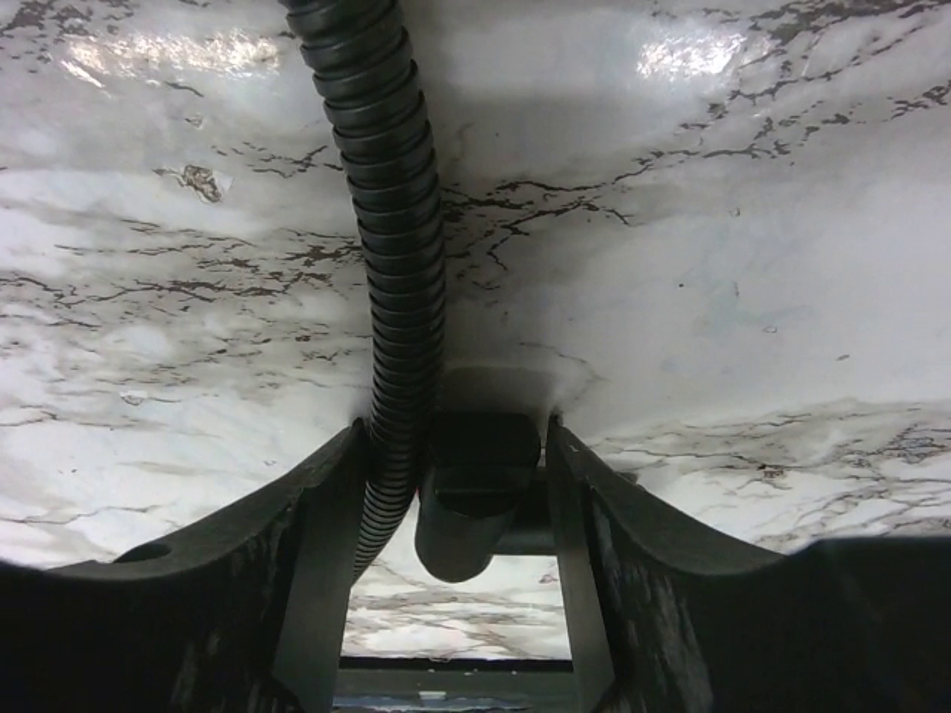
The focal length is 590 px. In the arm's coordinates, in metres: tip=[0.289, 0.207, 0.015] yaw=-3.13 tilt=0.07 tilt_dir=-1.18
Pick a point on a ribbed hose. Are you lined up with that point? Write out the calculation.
Ribbed hose: pixel (358, 52)
Going straight down, the gripper lands at: (455, 436)
Gap right in the image ≈ -0.009 m
Gap up in the image ≈ 0.094 m
Image right, in the arm's axes = (cos(yaw), sin(yaw)) = (cos(-3.13), sin(-3.13)) = (-1.000, -0.012)
Image up, in the arm's axes = (-sin(yaw), cos(yaw)) = (0.012, -1.000)
Move = gap right × image right + gap up × image up = -0.009 × (-1.000, -0.012) + 0.094 × (0.012, -1.000) = (0.010, -0.094) m
Goal = tip + move = (0.289, 0.207) + (0.010, -0.094) = (0.299, 0.113) m
Length of the move = √(0.010² + (-0.094)²) = 0.095 m
Lined up (within 0.02 m)? 0.095 ≥ 0.02, so no
